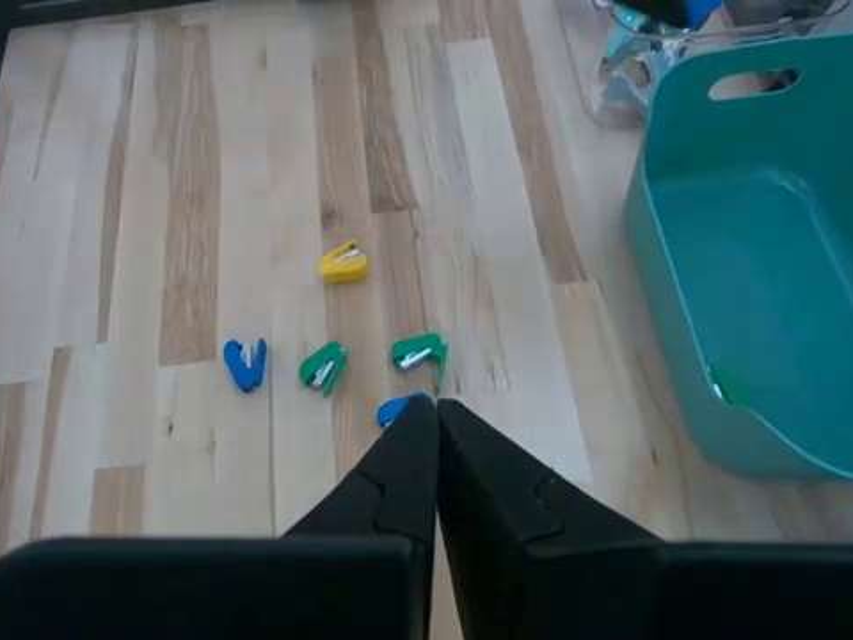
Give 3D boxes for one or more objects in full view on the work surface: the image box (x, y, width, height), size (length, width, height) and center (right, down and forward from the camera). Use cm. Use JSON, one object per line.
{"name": "blue mini stapler", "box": [222, 340, 46, 53], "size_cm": [3.5, 3.2, 1.7], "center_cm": [-13.6, 3.6, 42.3]}
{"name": "yellow mini stapler", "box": [320, 240, 48, 44], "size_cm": [3.7, 3.0, 1.6], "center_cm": [-6.6, -4.4, 45.7]}

